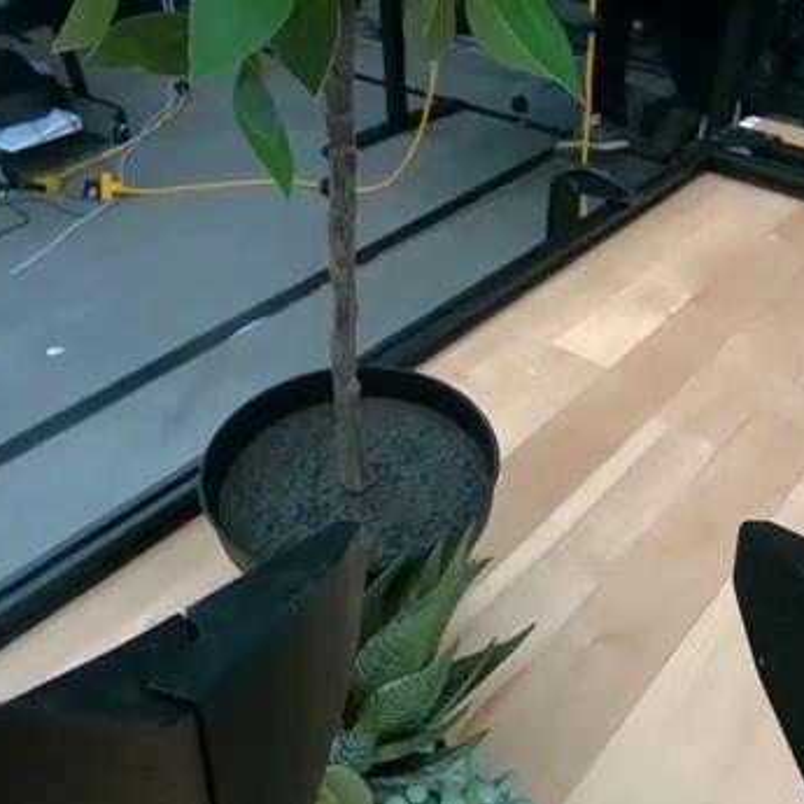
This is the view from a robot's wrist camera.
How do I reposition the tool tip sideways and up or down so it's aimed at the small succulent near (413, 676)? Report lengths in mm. left: 26 mm, down: 95 mm
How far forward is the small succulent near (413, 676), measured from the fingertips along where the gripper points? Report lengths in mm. 94 mm
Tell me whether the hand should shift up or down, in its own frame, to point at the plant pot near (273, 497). down
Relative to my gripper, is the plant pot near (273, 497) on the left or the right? left
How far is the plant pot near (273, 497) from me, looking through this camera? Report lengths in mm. 313 mm
